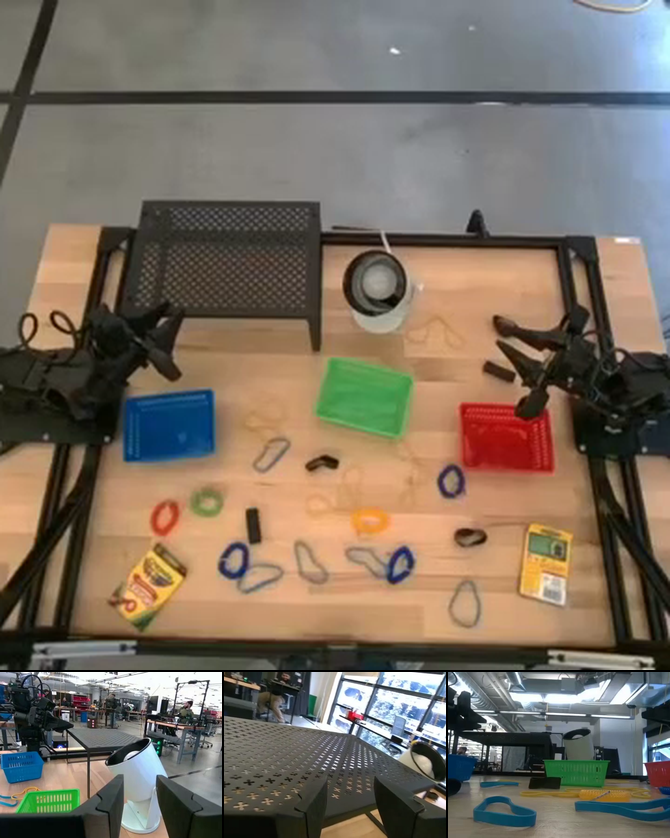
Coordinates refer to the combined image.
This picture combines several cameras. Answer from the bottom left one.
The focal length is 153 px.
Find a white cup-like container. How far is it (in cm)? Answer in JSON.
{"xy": [135, 784], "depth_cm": 29.1}
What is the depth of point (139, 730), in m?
4.468
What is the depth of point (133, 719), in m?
5.225
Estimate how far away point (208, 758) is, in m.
3.908
